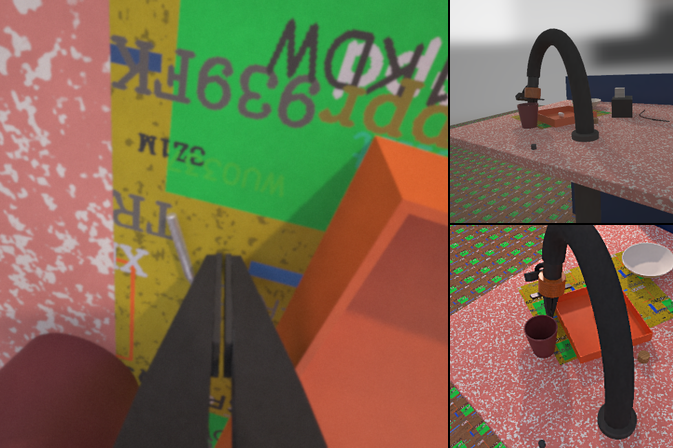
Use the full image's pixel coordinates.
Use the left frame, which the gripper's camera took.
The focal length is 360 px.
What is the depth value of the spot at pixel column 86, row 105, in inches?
Roughly 3.9 inches.
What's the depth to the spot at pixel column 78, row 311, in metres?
The spot at pixel column 78, row 311 sits about 0.149 metres away.
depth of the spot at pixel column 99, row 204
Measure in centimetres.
Roughly 11.6 centimetres.
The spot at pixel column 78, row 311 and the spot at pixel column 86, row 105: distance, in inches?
That's roughly 3.5 inches.
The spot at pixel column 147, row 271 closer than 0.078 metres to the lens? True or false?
False.
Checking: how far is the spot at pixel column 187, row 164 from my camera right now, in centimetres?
About 10.1 centimetres from the camera.
